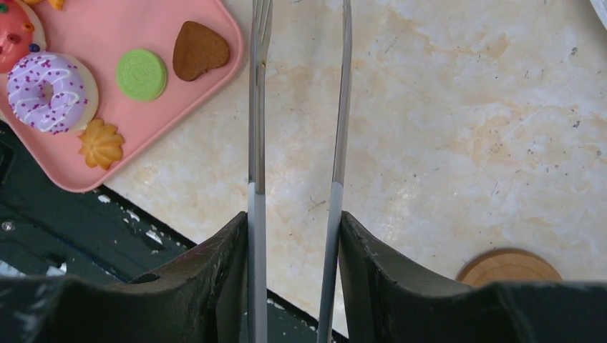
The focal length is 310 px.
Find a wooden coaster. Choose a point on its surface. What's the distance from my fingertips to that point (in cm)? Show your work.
Where the fingertips would meet: at (295, 216), depth ≈ 14.9 cm
Wooden coaster: at (502, 264), depth ≈ 25.4 cm
Forward = object depth − fingertip depth = 25.4 − 14.9 = 10.5 cm
Right of the fingertips ≈ 16.9 cm
Down from the fingertips ≈ 5.5 cm
Distance = √(forward² + right² + down²) = √(10.5² + 16.9² + 5.5²) = 20.6 cm
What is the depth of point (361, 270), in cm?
8.6
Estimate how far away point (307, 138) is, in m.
0.267
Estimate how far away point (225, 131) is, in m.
0.274
